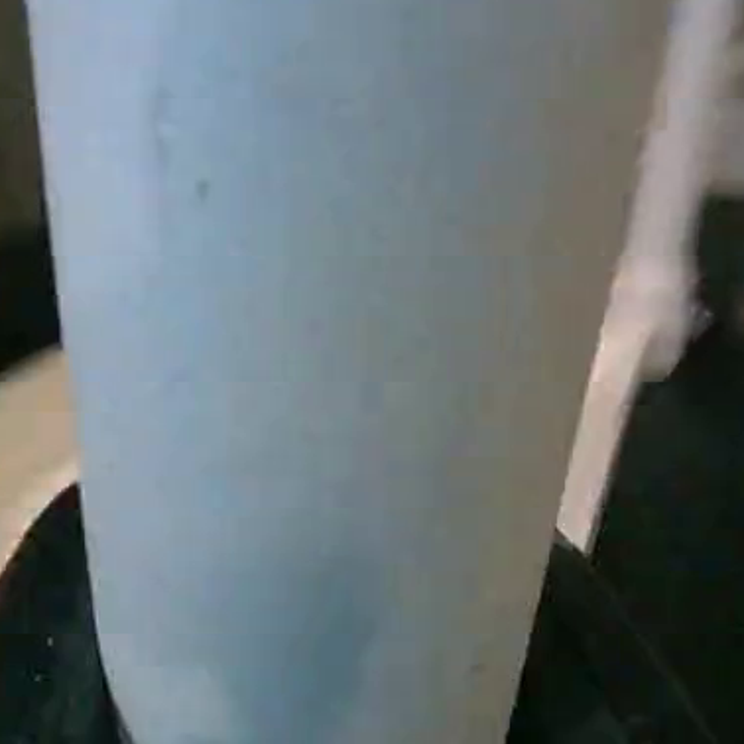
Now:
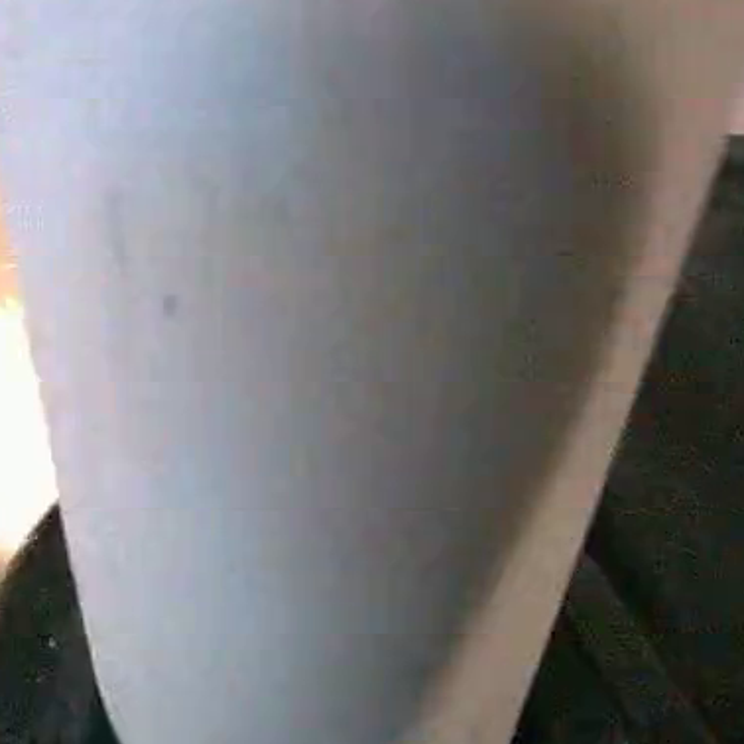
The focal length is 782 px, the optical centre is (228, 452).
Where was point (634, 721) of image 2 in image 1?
on the gripper
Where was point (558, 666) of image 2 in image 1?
on the gripper
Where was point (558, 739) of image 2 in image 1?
on the gripper
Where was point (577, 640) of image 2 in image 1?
on the gripper
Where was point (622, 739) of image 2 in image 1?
on the gripper
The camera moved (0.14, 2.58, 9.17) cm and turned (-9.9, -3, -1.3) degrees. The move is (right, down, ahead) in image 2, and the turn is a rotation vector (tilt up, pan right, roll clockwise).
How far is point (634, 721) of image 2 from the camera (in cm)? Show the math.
Same point in image 1: it moves with the camera, so can't triangulate
Depth ≈ 6.1 cm
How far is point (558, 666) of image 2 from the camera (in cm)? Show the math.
Same point in image 1: it moves with the camera, so can't triangulate
Depth ≈ 7.1 cm
